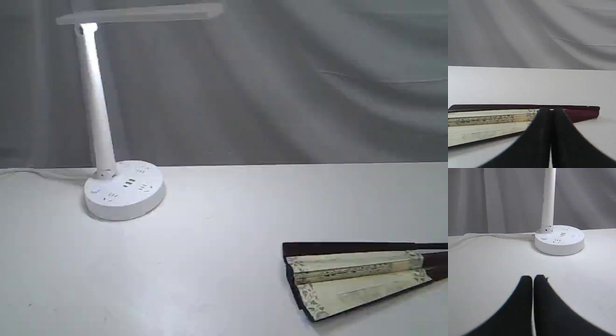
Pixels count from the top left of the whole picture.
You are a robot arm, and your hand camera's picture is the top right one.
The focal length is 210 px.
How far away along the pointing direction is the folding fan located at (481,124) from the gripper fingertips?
0.268m
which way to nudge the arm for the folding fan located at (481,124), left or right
left
